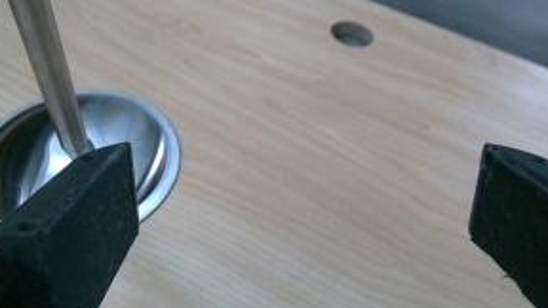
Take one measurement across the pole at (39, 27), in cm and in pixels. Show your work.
Physical size ~ 1.8 cm
Edges: (22, 34), (56, 22)
Apparent size = sqrt((56 - 22)**2 + (34 - 22)**2) = 36 px
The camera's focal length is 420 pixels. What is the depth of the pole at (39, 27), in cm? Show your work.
Distance from the camera = focal length * physical size / apparent size = 420 * 1.8 / 36 = 21.0 cm
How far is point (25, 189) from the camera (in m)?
0.287
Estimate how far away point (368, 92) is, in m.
0.401
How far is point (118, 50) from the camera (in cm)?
39.8
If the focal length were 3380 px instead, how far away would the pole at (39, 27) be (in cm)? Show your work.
Distance from the camera = focal length * physical size / apparent size = 3380 * 1.8 / 36 = 169.0 cm
